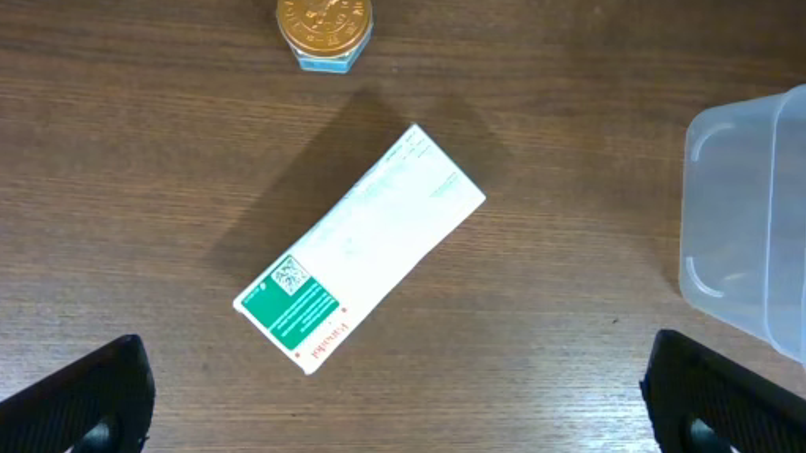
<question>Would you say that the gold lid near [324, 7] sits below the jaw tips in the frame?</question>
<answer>no</answer>
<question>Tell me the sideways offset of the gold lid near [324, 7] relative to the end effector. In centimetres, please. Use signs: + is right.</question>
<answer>-3.4</answer>
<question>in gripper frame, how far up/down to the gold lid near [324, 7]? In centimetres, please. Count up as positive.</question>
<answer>4.3</answer>
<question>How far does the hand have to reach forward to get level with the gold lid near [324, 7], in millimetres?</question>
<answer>156</answer>
